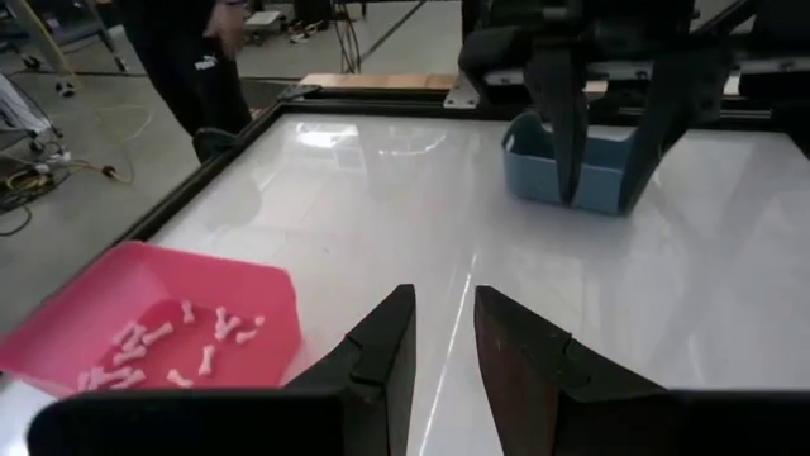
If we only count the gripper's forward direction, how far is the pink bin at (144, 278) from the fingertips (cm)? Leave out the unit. 24.1
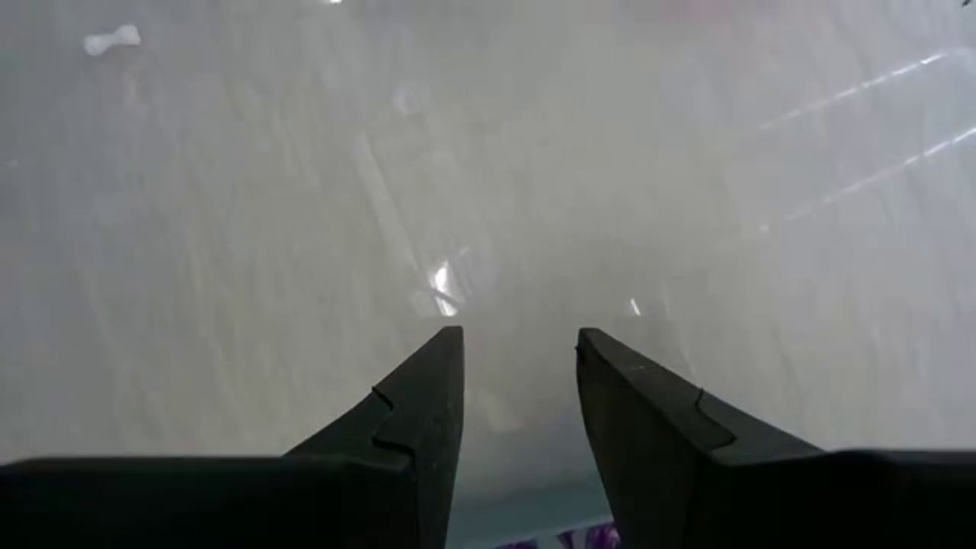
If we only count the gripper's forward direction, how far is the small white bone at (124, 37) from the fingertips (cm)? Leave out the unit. 15.7
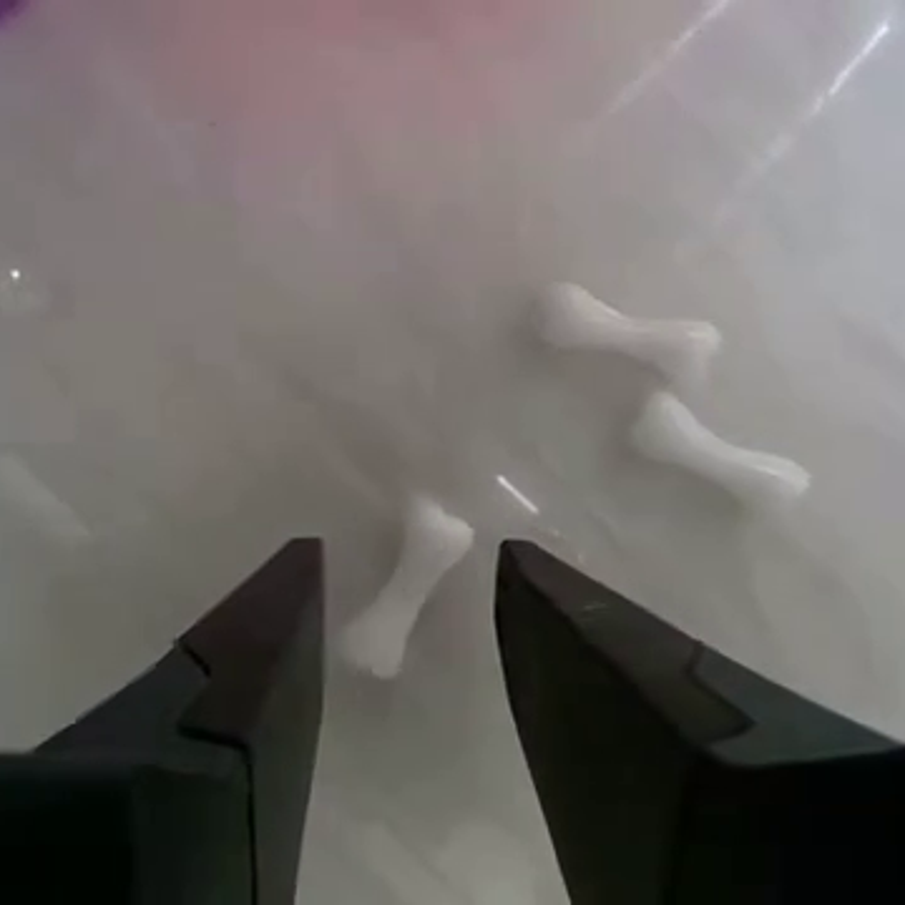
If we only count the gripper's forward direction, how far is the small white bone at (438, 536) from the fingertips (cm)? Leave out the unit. 1.2
